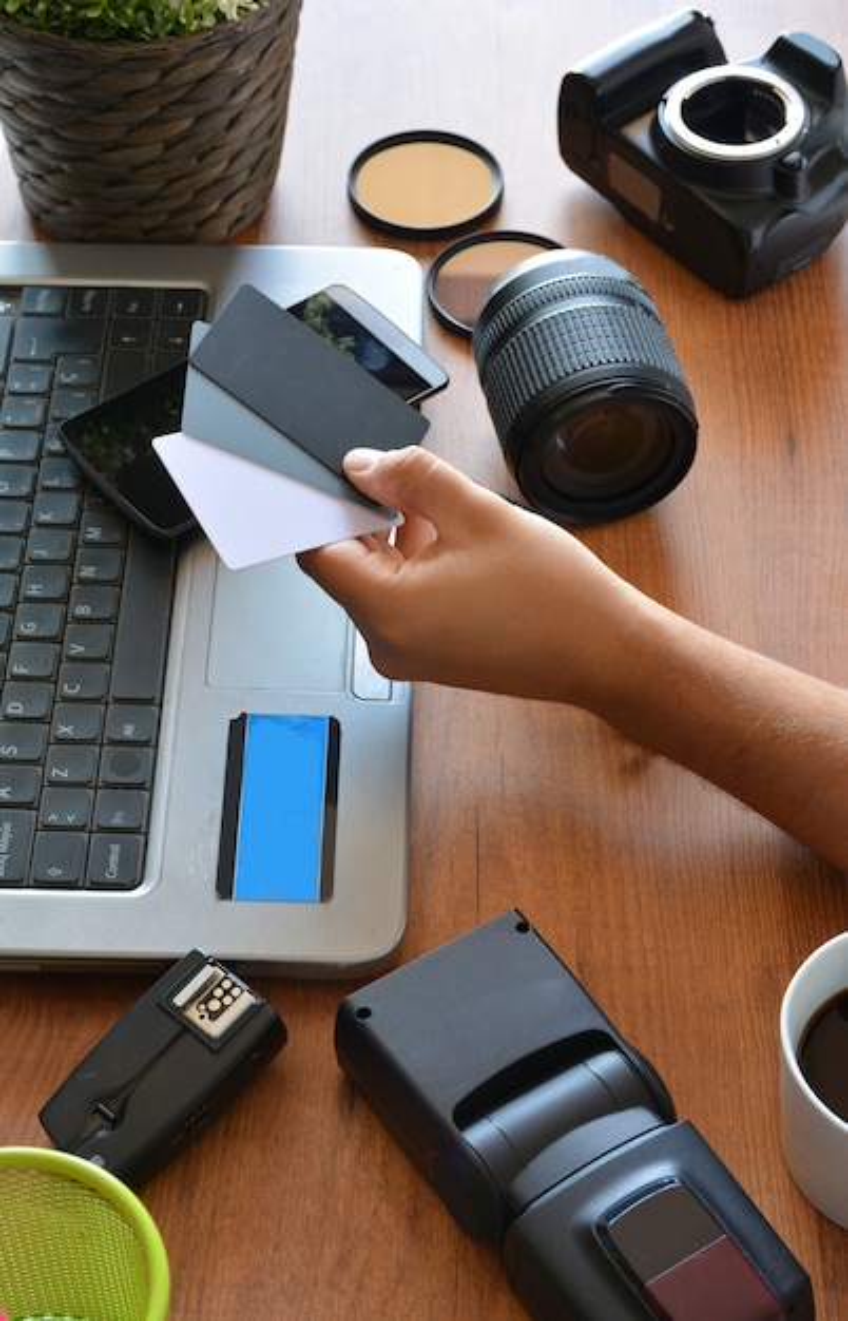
How long would the telephoto zoom lens be if I held it up to a ruler (cm)? Answer: Roughly 11.4 centimeters at its longest.
What's the overall length of the black card (cm)? Answer: Approximately 9.4 centimeters.
The lens focus ring at column 568, row 340: how long (cm)? Answer: About 7.6 centimeters.
Is the breadth of the black smartphone at column 161, row 408 smaller than 20 centimeters? Answer: yes
I'd like the real length of the black smartphone at column 161, row 408, please. (in cm) Answer: It's 14.7 centimeters long.
Find the depth of the telephoto zoom lens. (in cm) Answer: Looks like 99.4 centimeters.
Looking at the telephoto zoom lens, how wide is it (cm)? Answer: Just about 8.0 centimeters.
